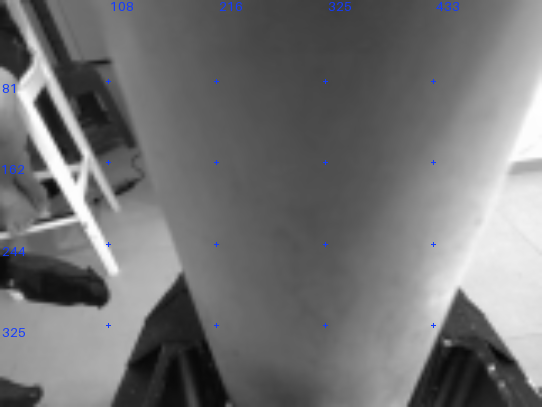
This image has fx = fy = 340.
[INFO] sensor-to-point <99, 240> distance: 39.9 inches
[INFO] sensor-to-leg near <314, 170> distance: 1.9 inches
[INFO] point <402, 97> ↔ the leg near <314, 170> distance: 0.6 inches
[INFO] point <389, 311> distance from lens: 2.5 inches
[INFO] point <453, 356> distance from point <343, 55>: 2.2 inches
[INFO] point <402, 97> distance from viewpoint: 1.9 inches
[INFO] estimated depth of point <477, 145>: 2.0 inches
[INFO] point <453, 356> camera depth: 2.5 inches
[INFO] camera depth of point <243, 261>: 2.4 inches
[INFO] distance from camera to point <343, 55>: 1.8 inches
